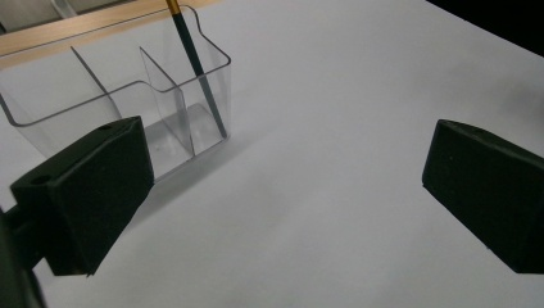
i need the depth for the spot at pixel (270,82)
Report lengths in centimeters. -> 32.1 cm.
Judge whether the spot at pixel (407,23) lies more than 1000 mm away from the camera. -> No.
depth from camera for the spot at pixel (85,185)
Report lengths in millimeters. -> 60 mm.
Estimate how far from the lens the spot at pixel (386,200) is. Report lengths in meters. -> 0.246 m.
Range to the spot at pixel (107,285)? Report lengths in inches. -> 7.3 in.
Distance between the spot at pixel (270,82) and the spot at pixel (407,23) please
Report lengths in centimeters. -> 26.6 cm.
